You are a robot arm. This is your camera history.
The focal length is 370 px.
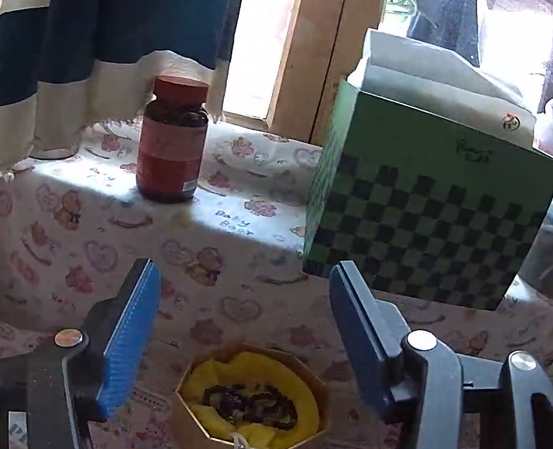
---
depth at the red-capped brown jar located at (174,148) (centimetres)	28.3
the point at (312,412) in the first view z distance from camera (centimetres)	27.5
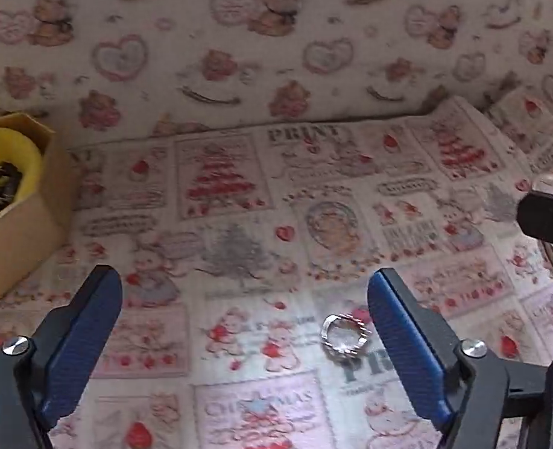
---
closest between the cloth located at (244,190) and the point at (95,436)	point at (95,436)
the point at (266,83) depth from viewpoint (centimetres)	23.1
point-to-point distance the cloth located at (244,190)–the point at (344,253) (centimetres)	7.0
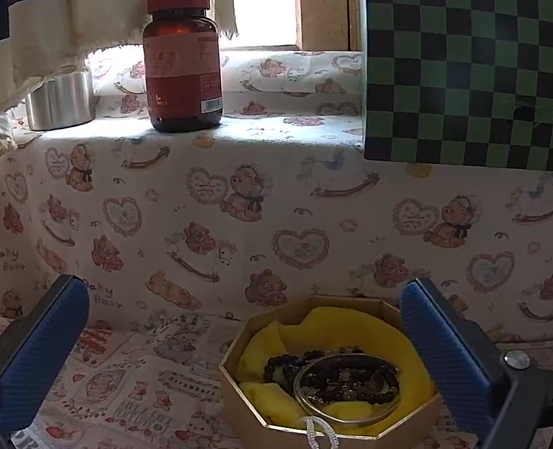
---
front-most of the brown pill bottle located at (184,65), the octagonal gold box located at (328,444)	octagonal gold box
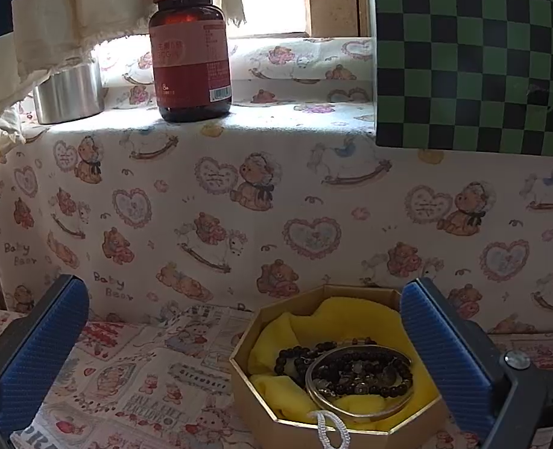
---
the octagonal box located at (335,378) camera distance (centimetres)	18.9
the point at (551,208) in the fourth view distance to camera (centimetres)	18.7
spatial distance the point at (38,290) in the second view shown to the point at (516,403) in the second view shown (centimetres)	19.8
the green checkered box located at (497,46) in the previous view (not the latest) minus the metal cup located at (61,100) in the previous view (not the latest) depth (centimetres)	-14.2
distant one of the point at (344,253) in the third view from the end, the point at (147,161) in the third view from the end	point at (147,161) in the third view from the end
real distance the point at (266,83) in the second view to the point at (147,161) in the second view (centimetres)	9.5
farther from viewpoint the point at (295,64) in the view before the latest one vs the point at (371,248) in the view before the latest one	point at (295,64) in the view before the latest one
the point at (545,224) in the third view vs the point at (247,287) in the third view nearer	point at (545,224) in the third view
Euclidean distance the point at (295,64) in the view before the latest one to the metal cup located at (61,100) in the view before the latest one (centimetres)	21.8
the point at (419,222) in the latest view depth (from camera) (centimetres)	21.3
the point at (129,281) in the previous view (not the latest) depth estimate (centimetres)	28.8
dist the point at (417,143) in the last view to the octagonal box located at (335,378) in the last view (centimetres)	12.9
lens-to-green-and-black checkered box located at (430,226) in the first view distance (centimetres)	24.1
